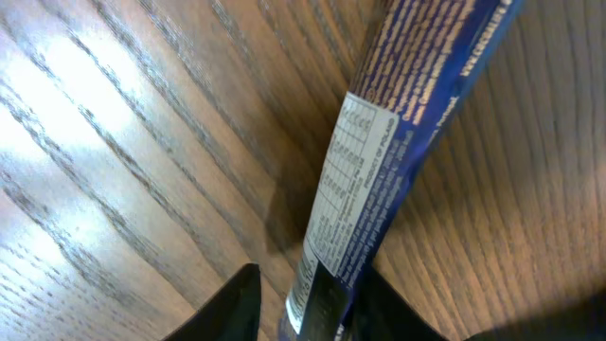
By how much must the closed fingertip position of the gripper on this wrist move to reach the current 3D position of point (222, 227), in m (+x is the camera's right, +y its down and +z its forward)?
(-0.026, -0.016, 0.003)

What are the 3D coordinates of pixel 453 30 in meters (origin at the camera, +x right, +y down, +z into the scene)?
(0.027, -0.025, 0.055)

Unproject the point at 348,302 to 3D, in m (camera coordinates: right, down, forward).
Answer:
(0.011, 0.033, 0.077)

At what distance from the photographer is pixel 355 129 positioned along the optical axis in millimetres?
74

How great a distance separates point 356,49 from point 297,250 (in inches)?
2.67

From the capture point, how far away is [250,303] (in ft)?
0.271

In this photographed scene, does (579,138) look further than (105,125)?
Yes

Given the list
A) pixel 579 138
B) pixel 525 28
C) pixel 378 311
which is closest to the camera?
pixel 378 311

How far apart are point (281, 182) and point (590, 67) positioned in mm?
103

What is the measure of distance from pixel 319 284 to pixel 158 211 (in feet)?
0.172

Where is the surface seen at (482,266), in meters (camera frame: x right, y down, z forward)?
(0.075, 0.040, 0.129)

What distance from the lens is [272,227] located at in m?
0.102

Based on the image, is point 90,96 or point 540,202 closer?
point 90,96

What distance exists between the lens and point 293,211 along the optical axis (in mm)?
100

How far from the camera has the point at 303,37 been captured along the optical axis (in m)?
0.077

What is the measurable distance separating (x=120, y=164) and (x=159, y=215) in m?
0.019

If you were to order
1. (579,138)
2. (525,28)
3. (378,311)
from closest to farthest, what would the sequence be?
(378,311) < (525,28) < (579,138)

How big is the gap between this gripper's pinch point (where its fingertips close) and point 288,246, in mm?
15

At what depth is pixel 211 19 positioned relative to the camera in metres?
0.072

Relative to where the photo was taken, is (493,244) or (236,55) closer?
(236,55)

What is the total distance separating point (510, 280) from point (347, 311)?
0.334ft

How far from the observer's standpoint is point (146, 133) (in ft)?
0.267

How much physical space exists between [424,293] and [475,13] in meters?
0.113

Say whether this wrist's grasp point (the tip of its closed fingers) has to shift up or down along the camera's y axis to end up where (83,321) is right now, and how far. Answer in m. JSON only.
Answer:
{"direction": "down", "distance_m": 0.019}

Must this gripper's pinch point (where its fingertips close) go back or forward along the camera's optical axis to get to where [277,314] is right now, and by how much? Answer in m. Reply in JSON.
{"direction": "forward", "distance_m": 0.026}

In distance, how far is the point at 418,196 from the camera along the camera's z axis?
0.349 ft

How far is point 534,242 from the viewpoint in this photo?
12.8 centimetres
